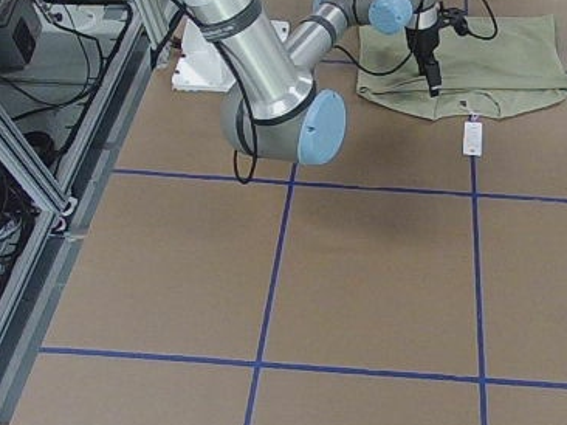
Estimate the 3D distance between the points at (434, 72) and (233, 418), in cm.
82.5
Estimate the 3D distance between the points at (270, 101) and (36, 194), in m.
1.556
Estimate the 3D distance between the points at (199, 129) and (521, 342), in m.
0.854
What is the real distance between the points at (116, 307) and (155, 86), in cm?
59.4
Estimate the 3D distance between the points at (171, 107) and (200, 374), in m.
0.675
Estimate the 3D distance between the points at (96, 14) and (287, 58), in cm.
236.2
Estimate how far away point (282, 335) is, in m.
1.051
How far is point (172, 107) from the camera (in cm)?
138.2
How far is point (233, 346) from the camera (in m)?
1.037
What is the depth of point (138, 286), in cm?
110.9
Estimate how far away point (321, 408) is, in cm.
97.7
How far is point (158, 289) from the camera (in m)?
1.104
